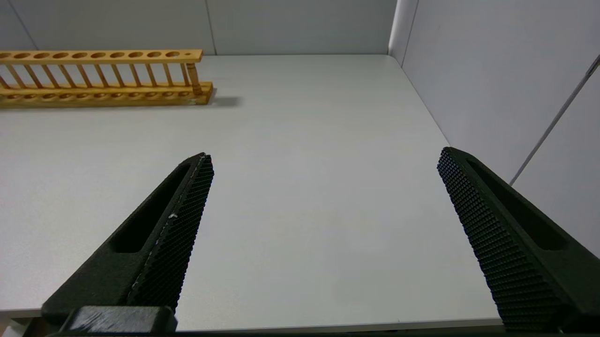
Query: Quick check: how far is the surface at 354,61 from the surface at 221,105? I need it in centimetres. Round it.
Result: 36 cm
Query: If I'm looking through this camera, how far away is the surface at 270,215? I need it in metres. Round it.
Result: 0.34 m
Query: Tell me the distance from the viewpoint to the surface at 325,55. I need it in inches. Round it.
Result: 30 in
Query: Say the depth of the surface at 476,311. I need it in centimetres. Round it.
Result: 27 cm
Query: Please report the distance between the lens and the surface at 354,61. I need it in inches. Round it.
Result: 29 in
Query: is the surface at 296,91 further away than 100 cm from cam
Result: No
